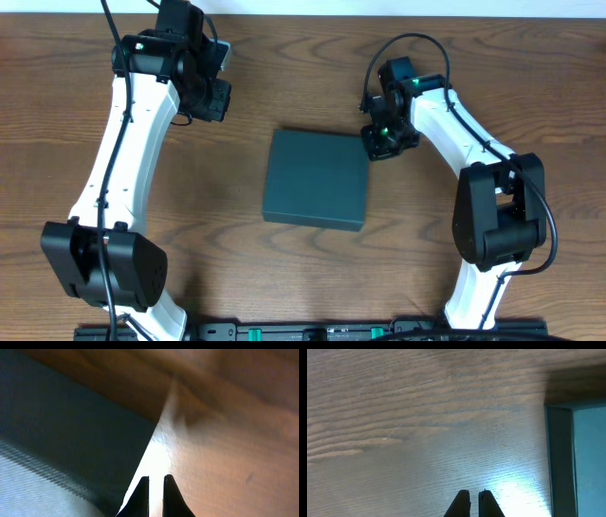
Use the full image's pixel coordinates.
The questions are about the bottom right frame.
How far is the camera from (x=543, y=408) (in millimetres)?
271

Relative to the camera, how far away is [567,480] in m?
0.22

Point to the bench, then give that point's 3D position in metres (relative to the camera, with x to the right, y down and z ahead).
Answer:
(402,412), at (-0.076, -0.030, 0.291)

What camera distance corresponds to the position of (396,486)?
0.31m

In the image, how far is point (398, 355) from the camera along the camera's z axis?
278 mm

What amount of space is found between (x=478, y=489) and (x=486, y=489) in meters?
0.01

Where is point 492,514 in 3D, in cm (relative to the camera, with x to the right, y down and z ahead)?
(1.3, 2.8, 6.7)

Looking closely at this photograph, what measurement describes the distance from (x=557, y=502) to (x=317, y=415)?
14.22 inches

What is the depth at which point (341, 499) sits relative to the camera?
0.32 metres

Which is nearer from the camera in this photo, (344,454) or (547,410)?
(547,410)

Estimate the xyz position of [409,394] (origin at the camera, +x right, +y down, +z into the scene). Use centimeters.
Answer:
(-6.5, -5.4, 28.5)

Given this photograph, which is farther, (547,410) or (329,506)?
(329,506)

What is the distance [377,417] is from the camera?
0.968 ft

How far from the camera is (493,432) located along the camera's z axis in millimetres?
284

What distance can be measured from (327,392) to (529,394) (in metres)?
0.28

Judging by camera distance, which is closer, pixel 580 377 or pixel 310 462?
pixel 580 377

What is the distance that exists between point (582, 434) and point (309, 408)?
35.5cm

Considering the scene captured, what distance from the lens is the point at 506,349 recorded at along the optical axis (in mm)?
263
